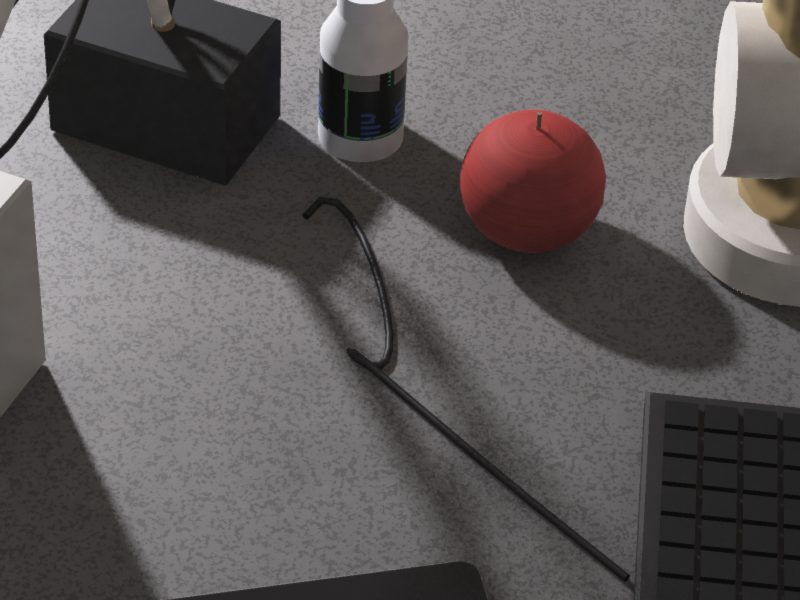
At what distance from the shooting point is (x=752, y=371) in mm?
1249

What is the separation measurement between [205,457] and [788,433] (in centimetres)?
28.0

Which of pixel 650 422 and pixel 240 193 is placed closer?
pixel 650 422

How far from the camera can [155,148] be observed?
134.0cm

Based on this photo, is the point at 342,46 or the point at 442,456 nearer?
the point at 442,456

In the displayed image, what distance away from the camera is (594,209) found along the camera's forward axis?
4.206 ft

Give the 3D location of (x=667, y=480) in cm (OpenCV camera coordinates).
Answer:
(12.6, 8.5, 116.8)

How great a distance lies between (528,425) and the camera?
121.5 cm

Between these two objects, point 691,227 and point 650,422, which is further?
point 691,227

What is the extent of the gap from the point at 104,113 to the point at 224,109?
0.078 meters

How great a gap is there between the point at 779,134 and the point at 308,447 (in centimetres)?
27.8

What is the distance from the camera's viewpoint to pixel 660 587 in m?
1.120

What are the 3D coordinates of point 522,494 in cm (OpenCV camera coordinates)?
(5.8, 9.2, 117.6)

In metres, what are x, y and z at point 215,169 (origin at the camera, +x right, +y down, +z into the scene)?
(-0.099, -0.070, 1.332)

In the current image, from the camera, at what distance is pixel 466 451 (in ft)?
3.928

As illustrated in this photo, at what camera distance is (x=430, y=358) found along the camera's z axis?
49.10 inches

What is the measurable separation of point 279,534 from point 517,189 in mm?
227

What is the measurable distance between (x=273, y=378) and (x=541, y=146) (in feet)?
0.596

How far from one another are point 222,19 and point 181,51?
36 millimetres

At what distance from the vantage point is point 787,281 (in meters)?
1.270

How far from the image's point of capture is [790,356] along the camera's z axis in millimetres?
1258
